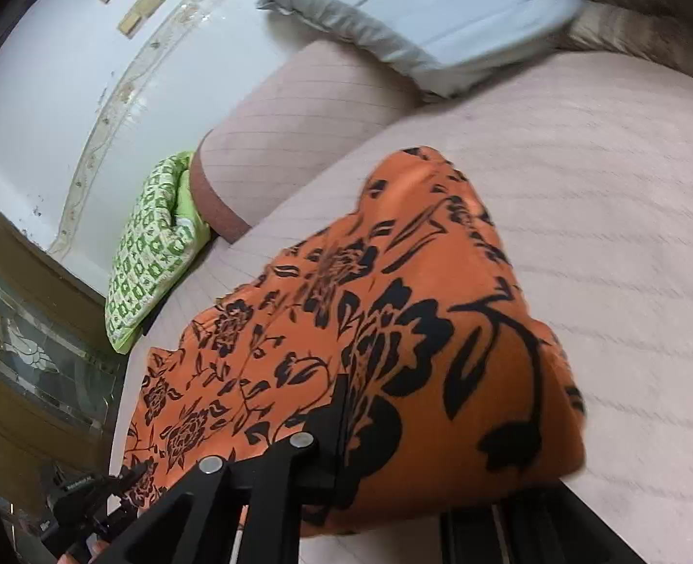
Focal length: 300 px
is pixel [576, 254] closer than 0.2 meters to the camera Yes
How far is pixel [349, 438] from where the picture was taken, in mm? 77 millimeters
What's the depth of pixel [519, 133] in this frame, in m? 0.212 meters
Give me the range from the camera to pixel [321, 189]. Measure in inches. 16.2 inches
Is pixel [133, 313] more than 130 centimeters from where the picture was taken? No
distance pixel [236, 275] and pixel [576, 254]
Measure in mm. 411 millimeters
